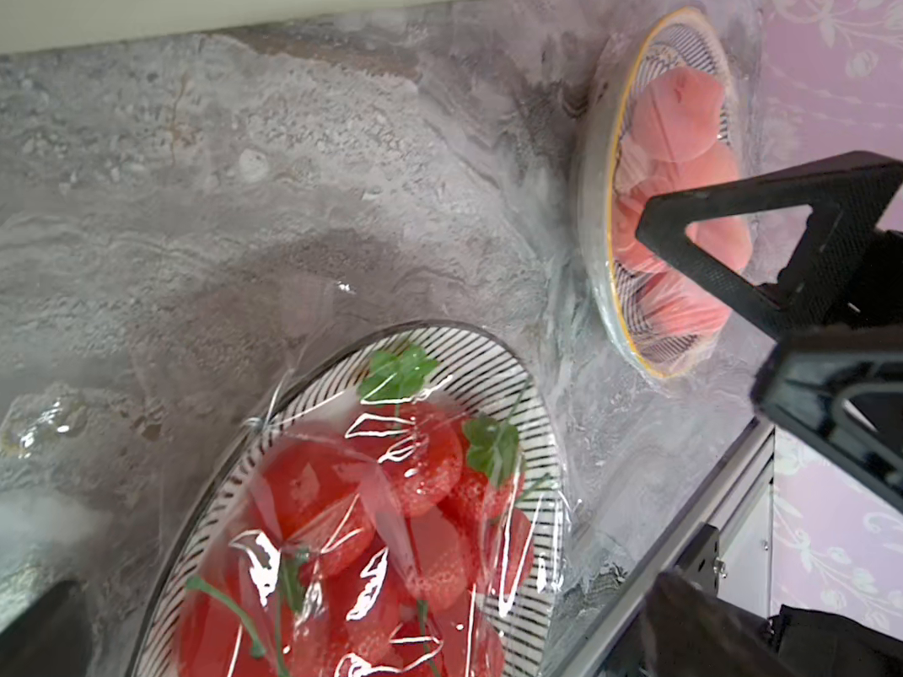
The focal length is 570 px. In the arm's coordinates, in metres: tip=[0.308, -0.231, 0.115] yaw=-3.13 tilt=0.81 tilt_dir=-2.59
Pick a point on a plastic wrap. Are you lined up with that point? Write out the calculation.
Plastic wrap: at (345, 632)
Spot straight below the gripper: (140, 438)
Gap right in the image ≈ 0.046 m
Gap up in the image ≈ -0.061 m
Image right, in the arm's axes = (cos(yaw), sin(yaw)) = (cos(-3.13), sin(-3.13)) = (-1.000, -0.012)
Image up, in the arm's axes = (-sin(yaw), cos(yaw)) = (0.012, -1.000)
Move = gap right × image right + gap up × image up = 0.046 × (-1.000, -0.012) + (-0.061) × (0.012, -1.000) = (-0.047, 0.060) m
Target = tip + move = (0.308, -0.231) + (-0.047, 0.060) = (0.261, -0.171) m
Distance to move = √((-0.047)² + 0.060²) = 0.076 m
Lined up (within 0.02 m)? 0.076 ≥ 0.02, so no
